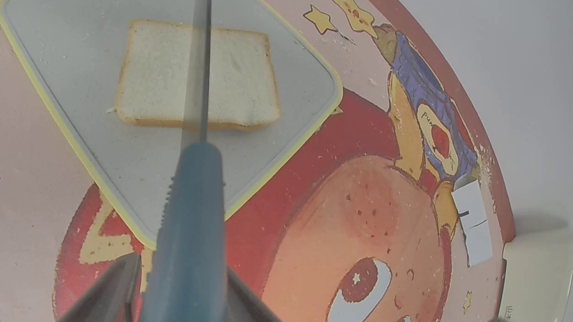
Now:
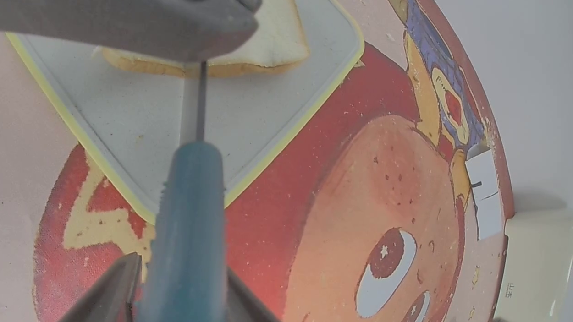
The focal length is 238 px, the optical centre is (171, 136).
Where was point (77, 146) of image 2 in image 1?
[93, 185]
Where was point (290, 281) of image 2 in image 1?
[263, 300]
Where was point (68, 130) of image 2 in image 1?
[86, 171]
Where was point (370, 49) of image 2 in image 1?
[349, 95]
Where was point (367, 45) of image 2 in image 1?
[347, 92]
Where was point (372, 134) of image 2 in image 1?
[345, 174]
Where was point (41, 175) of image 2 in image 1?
[64, 206]
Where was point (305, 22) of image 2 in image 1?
[286, 77]
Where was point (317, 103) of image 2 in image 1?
[291, 151]
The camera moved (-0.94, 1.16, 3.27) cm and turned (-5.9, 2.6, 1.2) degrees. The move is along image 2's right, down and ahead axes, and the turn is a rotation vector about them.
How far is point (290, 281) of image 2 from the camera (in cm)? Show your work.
Same point in image 1: (263, 300)
Lens distortion: too large to triangulate
Estimated depth ~ 10.6 cm
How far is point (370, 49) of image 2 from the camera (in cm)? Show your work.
Same point in image 1: (349, 95)
Lens distortion: too large to triangulate
Estimated depth ~ 14.8 cm
